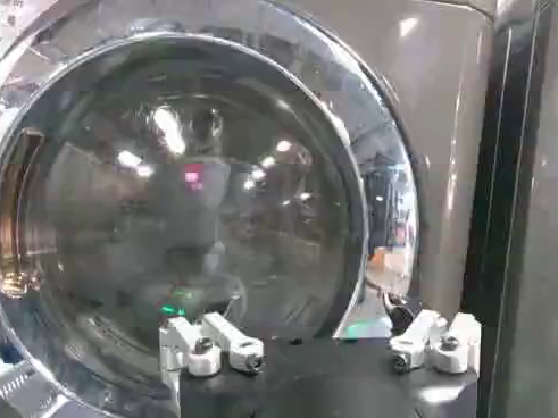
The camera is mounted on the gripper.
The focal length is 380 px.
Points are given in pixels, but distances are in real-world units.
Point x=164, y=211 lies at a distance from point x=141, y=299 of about 10.9 centimetres.
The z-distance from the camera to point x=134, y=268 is 46.6 centimetres.
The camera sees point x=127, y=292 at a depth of 46.4 centimetres.
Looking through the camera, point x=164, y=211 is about 45.9 centimetres away.
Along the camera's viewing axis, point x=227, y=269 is 46.1 centimetres out.
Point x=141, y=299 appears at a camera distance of 46.1 centimetres.
